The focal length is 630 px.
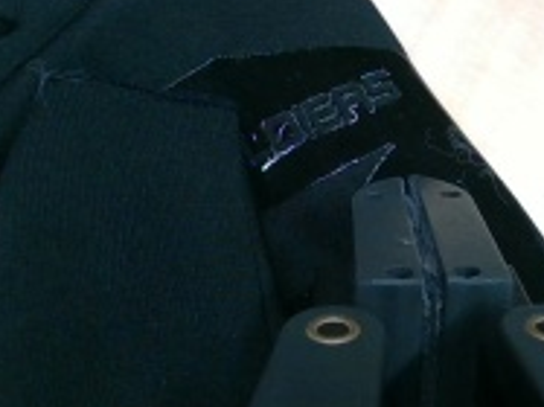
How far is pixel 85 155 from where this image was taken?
0.329ft

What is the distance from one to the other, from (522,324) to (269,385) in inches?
1.25

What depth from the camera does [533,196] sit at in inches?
4.69

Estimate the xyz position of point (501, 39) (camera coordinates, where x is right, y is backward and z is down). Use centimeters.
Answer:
(5.0, -13.3, -3.6)

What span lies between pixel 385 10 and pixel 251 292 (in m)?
0.072

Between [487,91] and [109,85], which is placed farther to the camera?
[487,91]

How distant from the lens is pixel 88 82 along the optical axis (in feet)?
0.346

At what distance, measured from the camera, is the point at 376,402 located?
0.062 m

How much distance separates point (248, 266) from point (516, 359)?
43 mm

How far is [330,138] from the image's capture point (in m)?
0.104

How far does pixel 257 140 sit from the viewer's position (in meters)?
0.104

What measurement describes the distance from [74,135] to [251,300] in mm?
37

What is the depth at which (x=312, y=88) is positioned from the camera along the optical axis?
107 millimetres

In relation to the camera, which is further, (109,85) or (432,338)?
(109,85)

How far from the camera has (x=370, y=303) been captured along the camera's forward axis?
0.081 m

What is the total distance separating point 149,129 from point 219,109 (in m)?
0.011

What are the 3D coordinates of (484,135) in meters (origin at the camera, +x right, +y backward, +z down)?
(0.043, -0.124, -0.014)

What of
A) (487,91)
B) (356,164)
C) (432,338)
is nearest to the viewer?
(432,338)

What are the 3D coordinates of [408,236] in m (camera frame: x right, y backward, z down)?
(0.020, -0.089, 0.005)

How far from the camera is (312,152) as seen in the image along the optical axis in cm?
10.3

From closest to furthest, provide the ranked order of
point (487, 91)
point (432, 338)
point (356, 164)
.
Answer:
point (432, 338) → point (356, 164) → point (487, 91)

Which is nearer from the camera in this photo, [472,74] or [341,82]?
[341,82]
